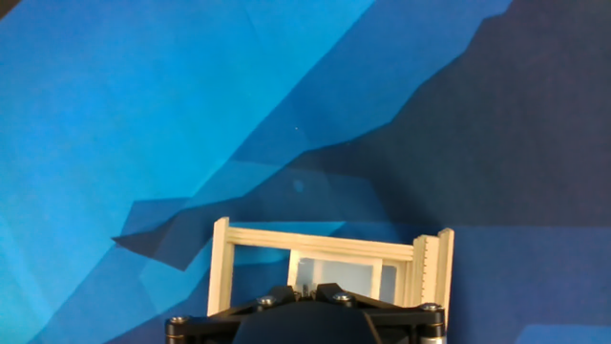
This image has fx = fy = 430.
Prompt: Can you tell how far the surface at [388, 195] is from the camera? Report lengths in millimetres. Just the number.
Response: 286

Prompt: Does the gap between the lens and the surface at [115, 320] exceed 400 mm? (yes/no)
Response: No.

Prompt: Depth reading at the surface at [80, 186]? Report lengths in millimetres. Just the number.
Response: 293

